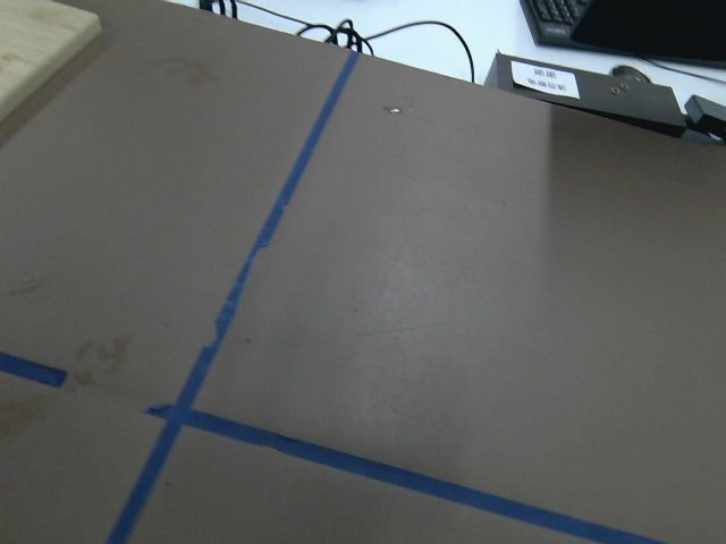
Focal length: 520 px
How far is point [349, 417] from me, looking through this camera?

32.3cm

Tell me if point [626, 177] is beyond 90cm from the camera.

no

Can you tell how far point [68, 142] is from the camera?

41.4cm

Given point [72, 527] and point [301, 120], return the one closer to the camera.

point [72, 527]

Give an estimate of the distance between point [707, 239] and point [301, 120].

37.2cm

